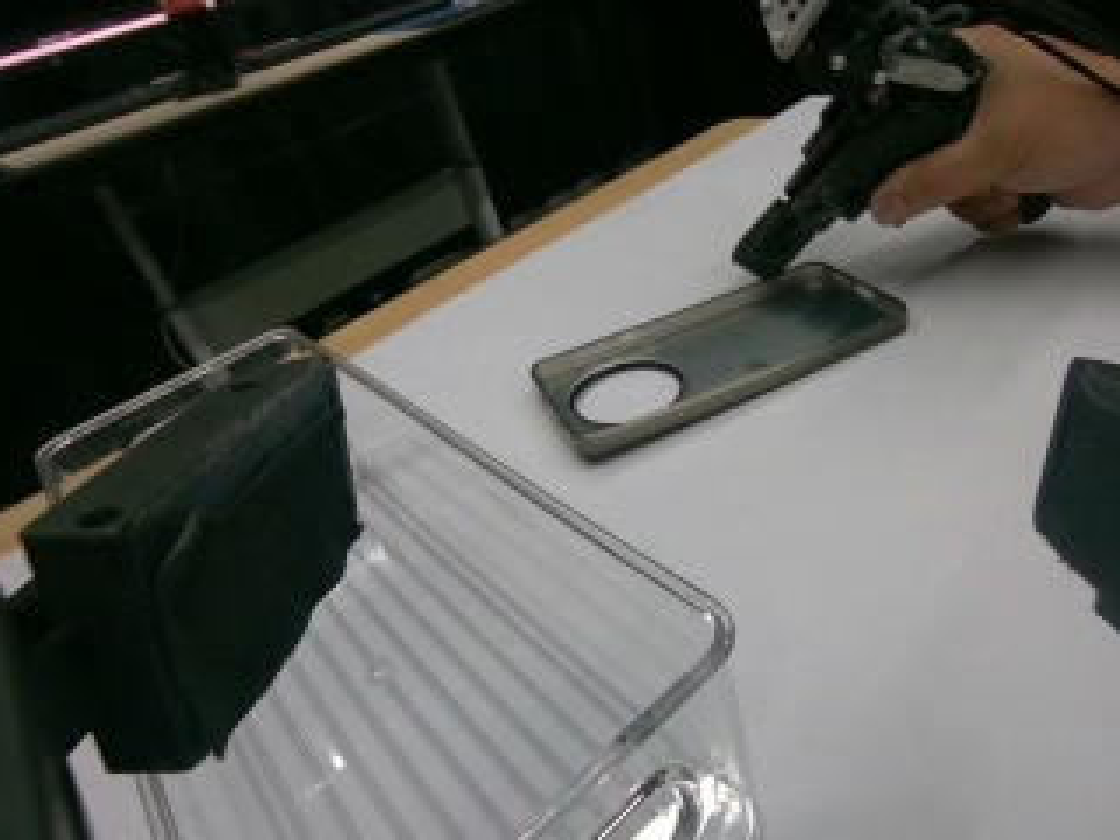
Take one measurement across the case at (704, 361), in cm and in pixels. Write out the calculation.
True size ≈ 17.0 cm
Edge pixels: (554, 416), (890, 294)
Apparent size = √((890 - 554)² + (416 - 294)²) = 357 px
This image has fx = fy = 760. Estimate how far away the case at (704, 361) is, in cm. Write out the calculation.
Distance = focal length · true size / apparent size = 760 · 17.0 / 357 = 36.2 cm
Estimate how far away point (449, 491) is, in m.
0.324
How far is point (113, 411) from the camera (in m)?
0.273
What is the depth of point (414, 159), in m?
2.191
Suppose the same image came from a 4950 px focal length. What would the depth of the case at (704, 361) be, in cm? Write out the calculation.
Distance = focal length · true size / apparent size = 4950 · 17.0 / 357 = 235.7 cm
